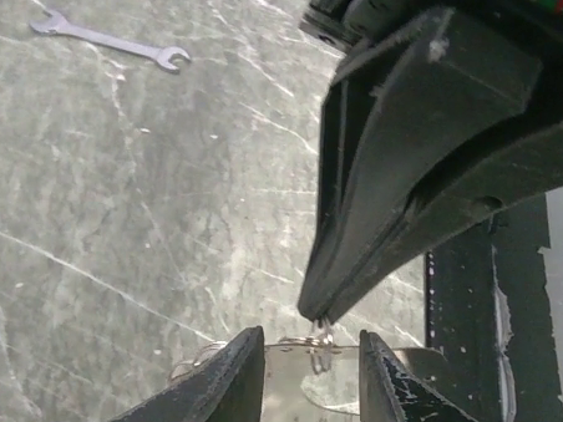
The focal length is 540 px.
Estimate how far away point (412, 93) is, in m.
0.10
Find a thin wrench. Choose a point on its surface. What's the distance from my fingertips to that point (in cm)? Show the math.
Where the fingertips would meet: at (311, 338), depth ≈ 14.9 cm
Thin wrench: at (57, 25), depth ≈ 57.0 cm
Forward = object depth − fingertip depth = 57.0 − 14.9 = 42.1 cm
Right of the fingertips ≈ -28.9 cm
Down from the fingertips ≈ -28.4 cm
Straight-line distance = √(forward² + right² + down²) = √(42.1² + (-28.9)² + (-28.4)²) = 58.4 cm
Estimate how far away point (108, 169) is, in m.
0.51
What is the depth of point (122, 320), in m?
0.45
